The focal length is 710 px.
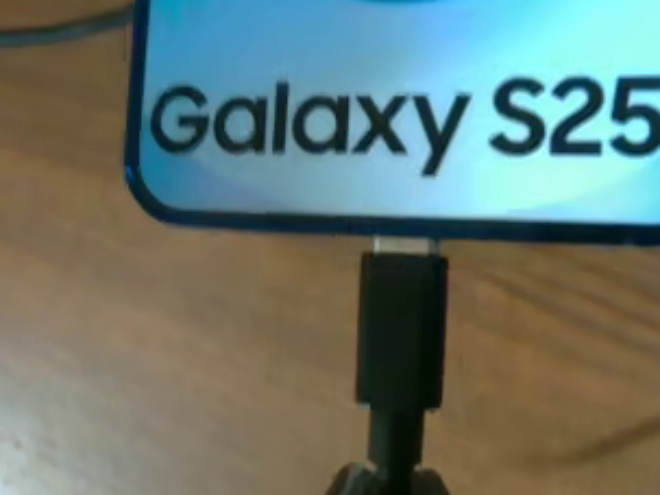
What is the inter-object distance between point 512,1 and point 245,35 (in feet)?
0.099

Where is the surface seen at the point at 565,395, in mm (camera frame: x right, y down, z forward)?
(97, 61, 282)

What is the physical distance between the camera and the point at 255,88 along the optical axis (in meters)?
0.081

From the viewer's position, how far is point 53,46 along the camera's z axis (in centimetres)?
40.2

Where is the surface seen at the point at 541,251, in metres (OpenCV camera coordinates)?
(0.092, 0.002, 0.298)

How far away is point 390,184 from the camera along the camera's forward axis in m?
0.076

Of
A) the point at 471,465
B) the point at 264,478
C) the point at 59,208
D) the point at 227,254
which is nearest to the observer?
the point at 471,465

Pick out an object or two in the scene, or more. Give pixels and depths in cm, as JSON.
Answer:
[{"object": "charger", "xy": [404, 332], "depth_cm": 8.5}]

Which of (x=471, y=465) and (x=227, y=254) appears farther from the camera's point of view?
(x=227, y=254)

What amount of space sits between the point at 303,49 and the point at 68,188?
0.324 metres

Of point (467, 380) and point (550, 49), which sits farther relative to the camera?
point (467, 380)

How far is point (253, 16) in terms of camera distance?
0.081 metres

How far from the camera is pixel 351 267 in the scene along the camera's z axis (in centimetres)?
32.1

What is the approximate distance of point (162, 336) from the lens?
0.340 metres

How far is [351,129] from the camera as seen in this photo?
0.077 m

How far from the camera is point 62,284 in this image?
36.3cm

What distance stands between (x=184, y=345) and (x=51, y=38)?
19.5 centimetres

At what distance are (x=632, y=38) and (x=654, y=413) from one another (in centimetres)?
24.0
